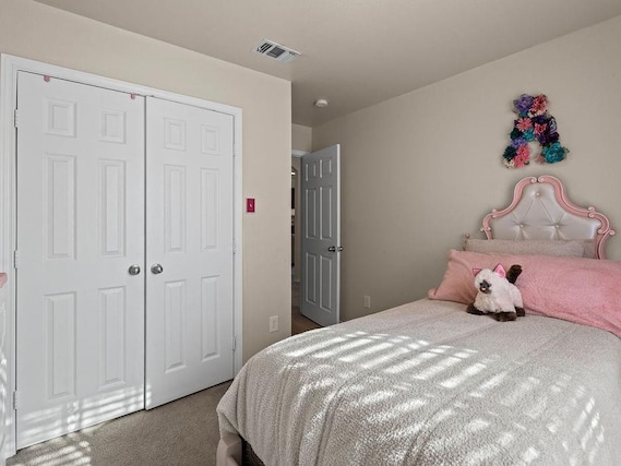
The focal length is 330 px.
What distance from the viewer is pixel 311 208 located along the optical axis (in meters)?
3.95

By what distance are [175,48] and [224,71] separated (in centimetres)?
37

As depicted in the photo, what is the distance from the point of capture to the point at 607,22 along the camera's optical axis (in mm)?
2047

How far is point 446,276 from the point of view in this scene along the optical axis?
220cm

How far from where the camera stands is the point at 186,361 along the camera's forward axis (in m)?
2.34

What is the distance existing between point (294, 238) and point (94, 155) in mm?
5304

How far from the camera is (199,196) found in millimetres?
2369

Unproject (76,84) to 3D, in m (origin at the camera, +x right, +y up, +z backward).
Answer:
(-1.38, 0.88, -1.91)

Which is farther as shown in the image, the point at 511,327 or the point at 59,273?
the point at 59,273

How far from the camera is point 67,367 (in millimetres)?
1909

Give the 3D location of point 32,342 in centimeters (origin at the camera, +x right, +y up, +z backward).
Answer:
(-155, -61, -180)

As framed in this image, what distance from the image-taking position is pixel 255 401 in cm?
129

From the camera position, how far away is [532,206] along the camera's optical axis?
91.4 inches

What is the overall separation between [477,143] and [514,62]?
59 cm

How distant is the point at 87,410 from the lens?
1.97 meters

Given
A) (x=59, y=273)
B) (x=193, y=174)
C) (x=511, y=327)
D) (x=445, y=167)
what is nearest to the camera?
(x=511, y=327)

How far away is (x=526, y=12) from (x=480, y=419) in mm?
2225

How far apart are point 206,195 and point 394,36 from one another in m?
1.67

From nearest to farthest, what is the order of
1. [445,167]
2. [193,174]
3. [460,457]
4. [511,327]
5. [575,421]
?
1. [460,457]
2. [575,421]
3. [511,327]
4. [193,174]
5. [445,167]

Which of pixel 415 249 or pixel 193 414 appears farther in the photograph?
pixel 415 249

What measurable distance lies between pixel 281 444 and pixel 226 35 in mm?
2303

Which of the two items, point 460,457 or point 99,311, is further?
point 99,311

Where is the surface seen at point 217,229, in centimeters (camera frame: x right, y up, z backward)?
(-70, 3, -247)
